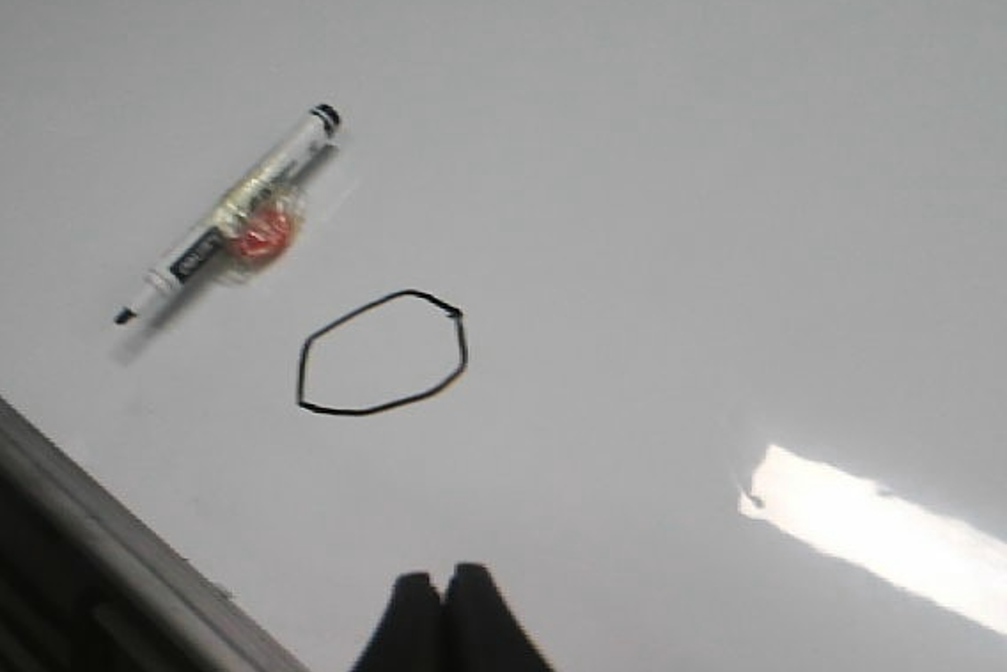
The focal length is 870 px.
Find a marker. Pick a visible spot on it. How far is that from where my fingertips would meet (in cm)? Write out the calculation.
Where the fingertips would meet: at (452, 633), depth ≈ 11.7 cm
Marker: at (291, 155), depth ≈ 40.0 cm
Forward = object depth − fingertip depth = 40.0 − 11.7 = 28.3 cm
Right of the fingertips ≈ -7.2 cm
Down from the fingertips ≈ -14.3 cm
Distance = √(forward² + right² + down²) = √(28.3² + (-7.2)² + (-14.3)²) = 32.5 cm
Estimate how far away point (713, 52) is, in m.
0.387
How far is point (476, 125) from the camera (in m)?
0.408
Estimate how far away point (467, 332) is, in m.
0.355
